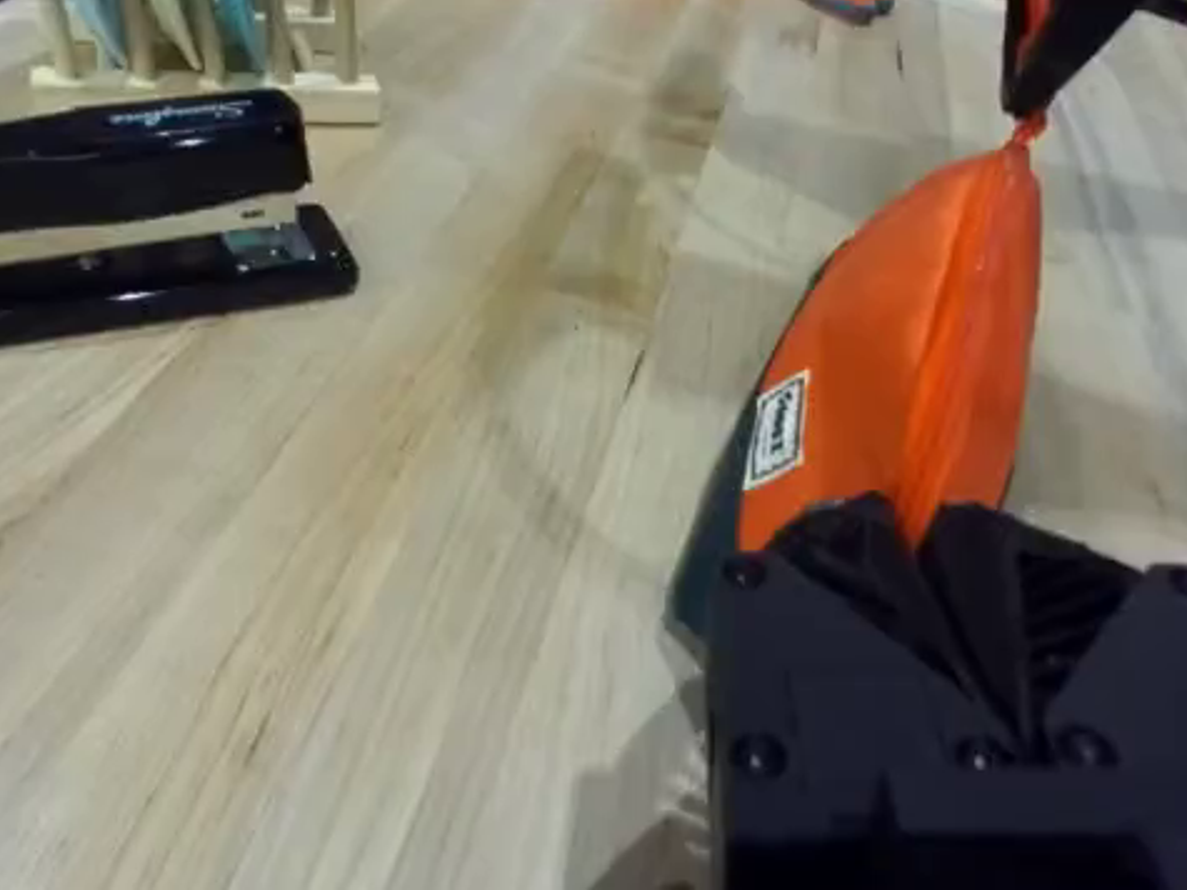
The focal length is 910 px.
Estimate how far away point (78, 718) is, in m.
0.205
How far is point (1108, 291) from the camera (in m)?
0.465
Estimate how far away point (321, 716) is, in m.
0.218
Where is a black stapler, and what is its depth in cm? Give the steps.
Location: (91, 218)
Endpoints: (96, 107), (127, 322)
Size in the image = √((127 - 96)² + (322 - 107)²) = 217 px
Physical size ≈ 6.3 cm
Depth = focal length × physical size / size in the image = 910 × 6.3 / 217 = 26.4 cm
